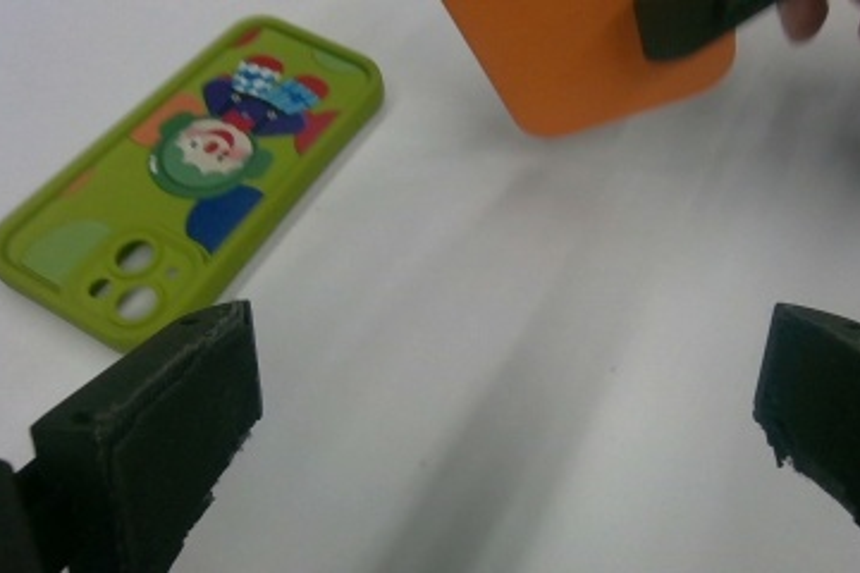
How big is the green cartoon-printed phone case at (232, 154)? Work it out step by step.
Physical size ≈ 15.0 cm
Edges: (51, 308), (353, 52)
Size in the image = √((353 - 51)² + (308 - 52)²) = 396 px
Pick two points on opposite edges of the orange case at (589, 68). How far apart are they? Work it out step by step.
Physical size ≈ 8.1 cm
Edges: (483, 68), (729, 68)
Size in the image = 729 - 483 = 246 px
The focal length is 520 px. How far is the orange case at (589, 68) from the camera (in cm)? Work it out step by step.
Depth = focal length · physical size / size in the image = 520 · 8.1 / 246 = 17.1 cm
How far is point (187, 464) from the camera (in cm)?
6.9
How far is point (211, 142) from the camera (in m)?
0.201
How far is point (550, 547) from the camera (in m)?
0.157
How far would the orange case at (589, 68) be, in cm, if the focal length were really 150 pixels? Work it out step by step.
Depth = focal length · physical size / size in the image = 150 · 8.1 / 246 = 4.9 cm
